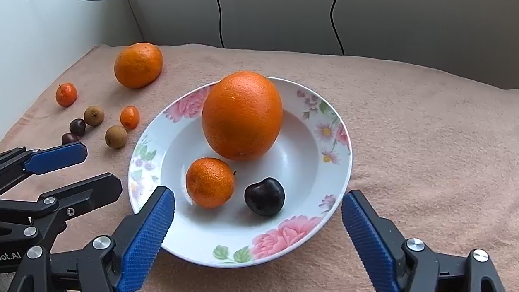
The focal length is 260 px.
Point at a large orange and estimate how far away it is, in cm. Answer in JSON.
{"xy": [241, 114], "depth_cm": 17.8}
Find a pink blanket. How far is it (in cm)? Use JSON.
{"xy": [453, 158], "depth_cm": 18.3}
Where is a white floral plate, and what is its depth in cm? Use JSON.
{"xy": [308, 158], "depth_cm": 19.8}
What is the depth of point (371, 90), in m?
0.259
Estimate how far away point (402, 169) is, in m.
0.189
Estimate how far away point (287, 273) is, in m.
0.147
